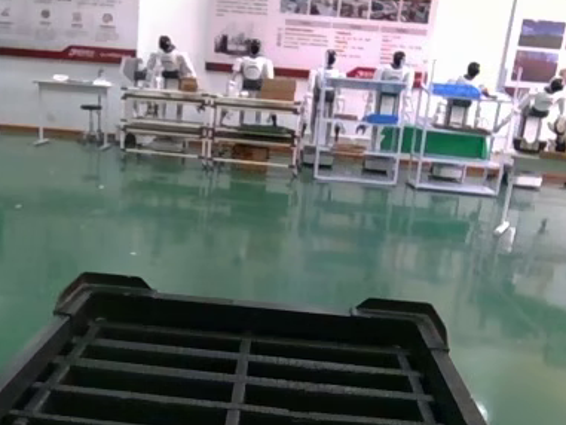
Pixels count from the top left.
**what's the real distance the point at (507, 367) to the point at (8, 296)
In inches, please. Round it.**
89 in.

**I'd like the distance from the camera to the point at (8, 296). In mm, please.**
2618 mm.

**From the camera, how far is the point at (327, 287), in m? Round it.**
3.13 m.

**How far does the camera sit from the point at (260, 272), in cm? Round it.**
326 cm.

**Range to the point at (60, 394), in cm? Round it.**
41 cm.

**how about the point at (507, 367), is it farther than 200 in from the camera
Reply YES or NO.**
NO.

